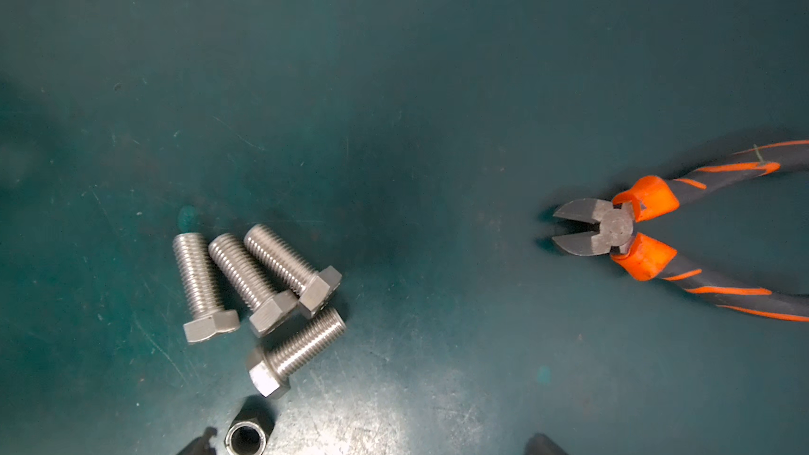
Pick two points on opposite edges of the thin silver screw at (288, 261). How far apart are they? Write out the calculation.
True size ≈ 5.2 cm
Endpoints: (254, 226), (327, 300)
Size in the image = √((327 − 254)² + (300 − 226)²) = 104 px
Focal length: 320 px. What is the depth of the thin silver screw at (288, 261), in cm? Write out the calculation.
Distance from the camera = focal length × true size ÷ size in the image = 320 × 5.2 ÷ 104 = 16.0 cm
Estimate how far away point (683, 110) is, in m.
0.182
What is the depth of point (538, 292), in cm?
18.2
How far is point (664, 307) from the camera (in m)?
0.186
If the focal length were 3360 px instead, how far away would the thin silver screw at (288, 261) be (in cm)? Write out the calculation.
Distance from the camera = focal length × true size ÷ size in the image = 3360 × 5.2 ÷ 104 = 168.0 cm
